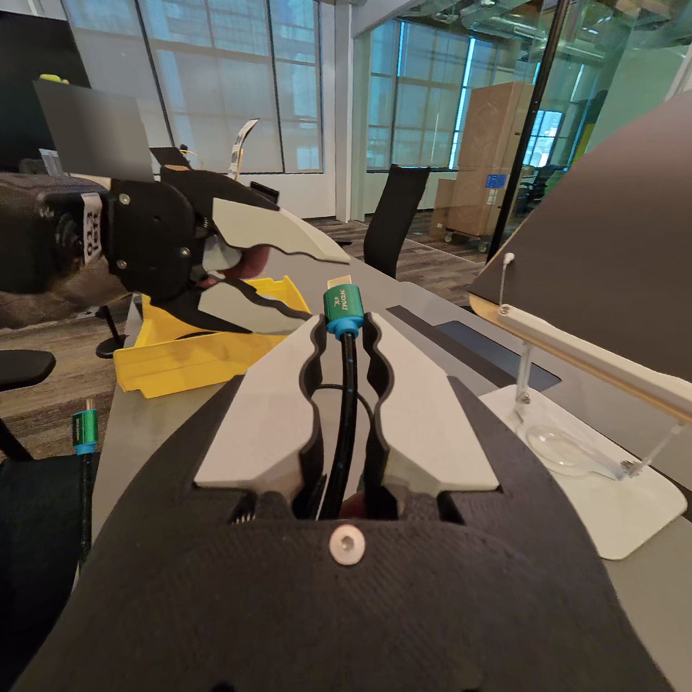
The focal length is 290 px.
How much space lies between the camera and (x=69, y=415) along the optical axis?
53.56 inches

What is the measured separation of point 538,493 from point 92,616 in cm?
8.2

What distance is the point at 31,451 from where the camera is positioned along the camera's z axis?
119.3 centimetres

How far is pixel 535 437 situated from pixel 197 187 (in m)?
0.461

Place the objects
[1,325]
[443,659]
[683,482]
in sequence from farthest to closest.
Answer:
1. [683,482]
2. [1,325]
3. [443,659]

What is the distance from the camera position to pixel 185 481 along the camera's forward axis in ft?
0.208

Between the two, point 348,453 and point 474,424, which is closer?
point 474,424

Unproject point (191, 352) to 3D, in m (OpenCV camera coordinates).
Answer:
(-0.231, 0.010, 0.434)

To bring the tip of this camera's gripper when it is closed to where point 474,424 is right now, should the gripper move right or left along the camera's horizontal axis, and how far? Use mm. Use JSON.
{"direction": "right", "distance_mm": 34}

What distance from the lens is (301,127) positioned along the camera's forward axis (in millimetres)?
4629

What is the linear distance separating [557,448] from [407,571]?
435 millimetres

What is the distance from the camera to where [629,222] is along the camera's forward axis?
12.36 inches

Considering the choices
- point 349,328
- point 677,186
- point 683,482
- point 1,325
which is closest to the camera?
point 349,328

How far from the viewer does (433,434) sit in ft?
0.244

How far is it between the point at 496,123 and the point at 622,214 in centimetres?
372.8

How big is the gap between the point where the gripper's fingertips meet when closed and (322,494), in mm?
256

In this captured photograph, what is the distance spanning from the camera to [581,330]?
29.2 cm

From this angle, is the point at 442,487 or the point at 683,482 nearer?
the point at 442,487

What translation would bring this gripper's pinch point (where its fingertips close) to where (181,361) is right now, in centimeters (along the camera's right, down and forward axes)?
(-24.8, 3.8, 28.5)

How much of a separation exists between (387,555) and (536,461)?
44 millimetres

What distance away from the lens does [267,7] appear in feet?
12.561

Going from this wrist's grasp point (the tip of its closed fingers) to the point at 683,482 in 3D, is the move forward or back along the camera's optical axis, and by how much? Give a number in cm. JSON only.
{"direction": "forward", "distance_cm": 19.7}

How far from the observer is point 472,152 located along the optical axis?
132.75 inches

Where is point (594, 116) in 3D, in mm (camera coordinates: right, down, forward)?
(3373, -3108, 3940)

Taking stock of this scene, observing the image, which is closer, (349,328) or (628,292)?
(349,328)

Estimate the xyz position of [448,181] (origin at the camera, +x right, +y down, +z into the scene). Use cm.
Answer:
(136.3, -219.1, 385.8)

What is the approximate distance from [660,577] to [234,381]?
425 mm
